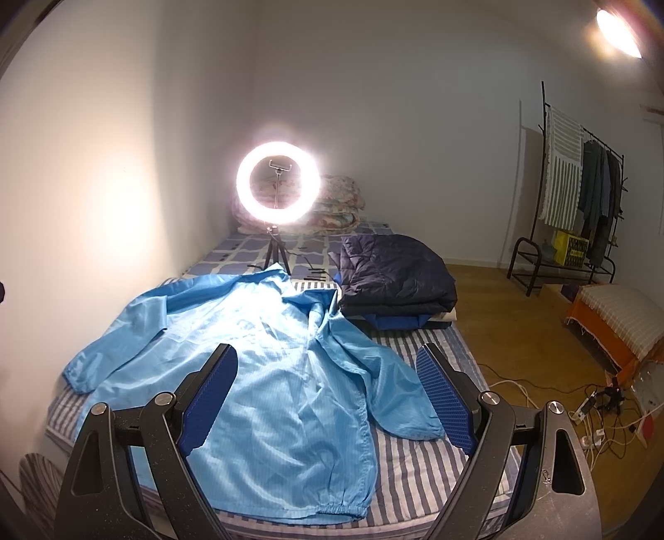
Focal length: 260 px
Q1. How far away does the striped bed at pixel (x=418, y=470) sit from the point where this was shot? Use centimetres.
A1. 28 centimetres from the camera.

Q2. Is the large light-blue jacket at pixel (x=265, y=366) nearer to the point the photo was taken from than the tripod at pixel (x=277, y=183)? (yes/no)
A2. yes

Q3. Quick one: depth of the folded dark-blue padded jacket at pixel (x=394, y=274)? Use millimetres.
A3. The camera is 606 millimetres from the folded dark-blue padded jacket at pixel (x=394, y=274).

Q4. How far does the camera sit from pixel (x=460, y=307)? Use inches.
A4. Approximately 56 inches.

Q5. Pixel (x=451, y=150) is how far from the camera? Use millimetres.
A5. It's about 1723 millimetres away.

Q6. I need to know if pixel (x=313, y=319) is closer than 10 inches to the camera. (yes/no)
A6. no

